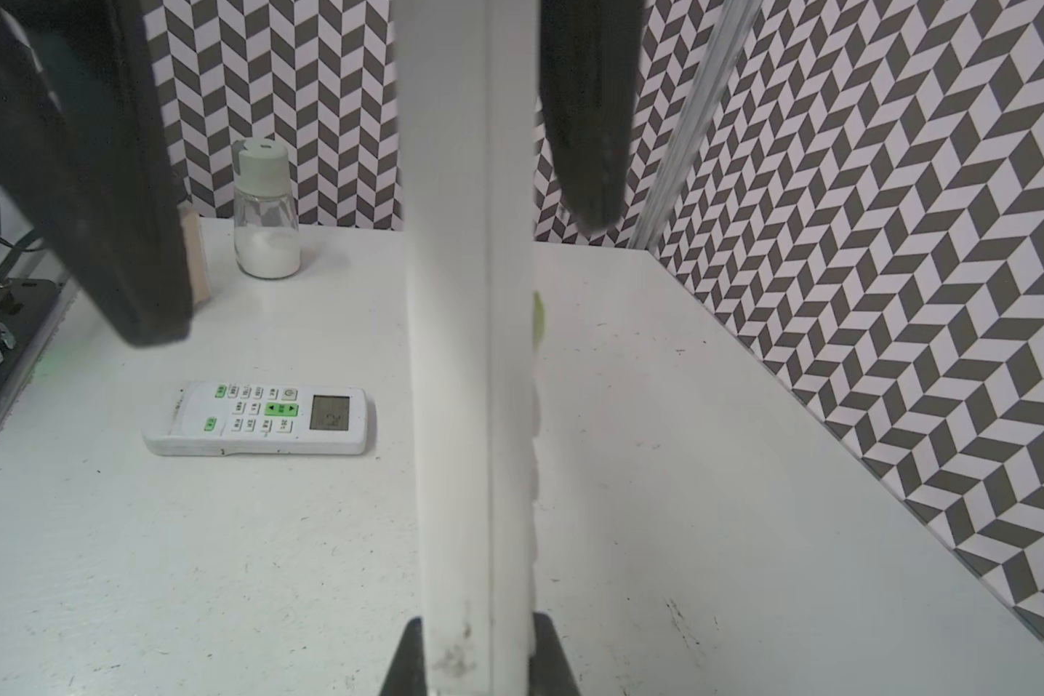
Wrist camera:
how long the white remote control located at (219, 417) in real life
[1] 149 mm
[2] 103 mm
1
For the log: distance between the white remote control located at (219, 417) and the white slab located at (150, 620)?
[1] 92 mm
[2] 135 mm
2
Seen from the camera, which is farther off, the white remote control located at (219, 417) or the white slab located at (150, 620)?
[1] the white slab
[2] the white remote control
2
